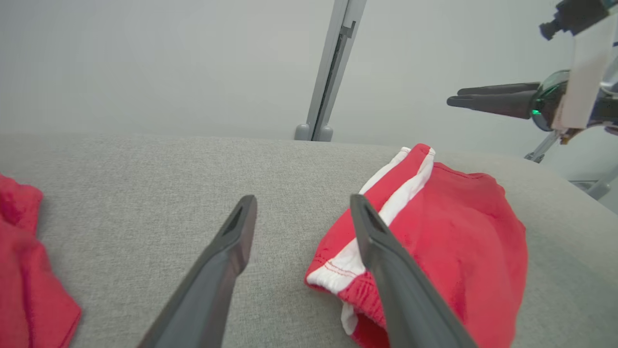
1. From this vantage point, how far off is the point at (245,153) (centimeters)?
29.4
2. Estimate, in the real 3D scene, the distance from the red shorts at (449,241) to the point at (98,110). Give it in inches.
27.7
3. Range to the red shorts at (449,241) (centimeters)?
18.8
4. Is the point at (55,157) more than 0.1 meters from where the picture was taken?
yep
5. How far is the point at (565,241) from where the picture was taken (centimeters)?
28.2
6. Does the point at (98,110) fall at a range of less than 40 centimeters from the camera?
nope
